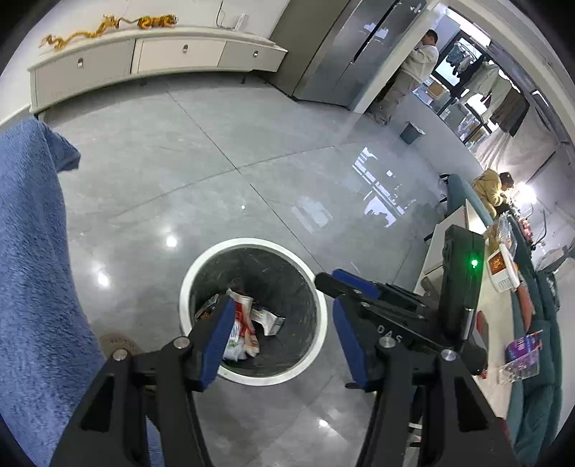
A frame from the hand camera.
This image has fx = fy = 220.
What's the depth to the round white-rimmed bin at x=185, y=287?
I'd estimate 0.294 m.
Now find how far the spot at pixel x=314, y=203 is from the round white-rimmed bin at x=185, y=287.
0.718 m
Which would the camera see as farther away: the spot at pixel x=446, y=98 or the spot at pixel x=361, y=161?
The spot at pixel x=446, y=98 is deeper.
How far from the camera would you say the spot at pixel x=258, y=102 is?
I'd estimate 1.250 m.
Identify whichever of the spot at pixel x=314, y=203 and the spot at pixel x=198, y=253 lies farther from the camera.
The spot at pixel x=314, y=203 is the more distant one.
